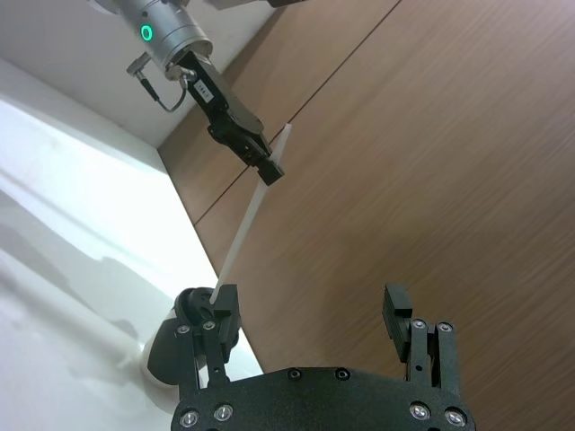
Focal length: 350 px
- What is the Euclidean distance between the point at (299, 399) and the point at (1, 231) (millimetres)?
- approx 461 millimetres
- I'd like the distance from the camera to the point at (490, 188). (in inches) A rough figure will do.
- It's about 19 inches away.
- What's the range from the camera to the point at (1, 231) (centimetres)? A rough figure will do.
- 41 centimetres.
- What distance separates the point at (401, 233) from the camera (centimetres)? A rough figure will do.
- The depth is 54 centimetres.
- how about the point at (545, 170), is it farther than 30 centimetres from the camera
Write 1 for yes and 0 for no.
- 1
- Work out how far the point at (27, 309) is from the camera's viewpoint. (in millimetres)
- About 360 millimetres.
